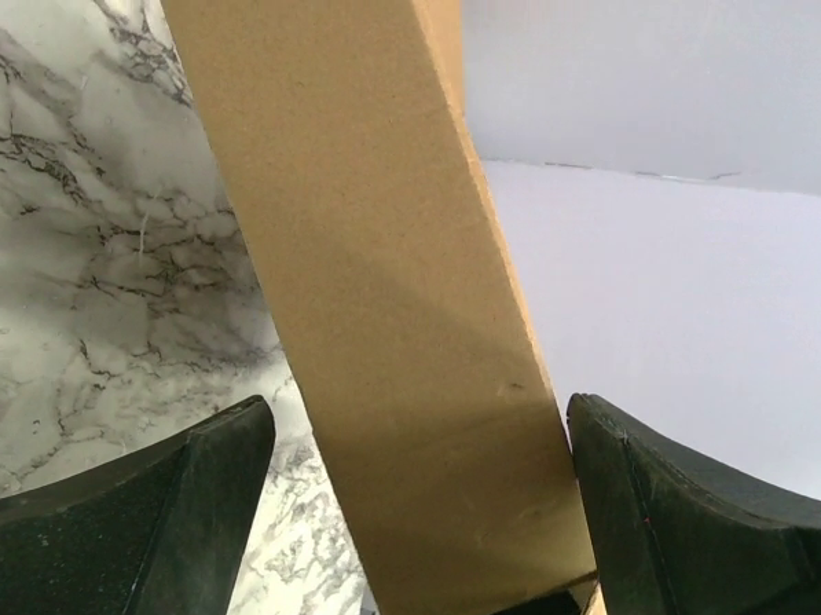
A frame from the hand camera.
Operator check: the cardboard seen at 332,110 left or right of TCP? left
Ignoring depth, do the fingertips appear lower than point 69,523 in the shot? no
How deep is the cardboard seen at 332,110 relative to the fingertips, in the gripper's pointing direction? 4.5 cm
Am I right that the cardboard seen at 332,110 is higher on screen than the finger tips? yes
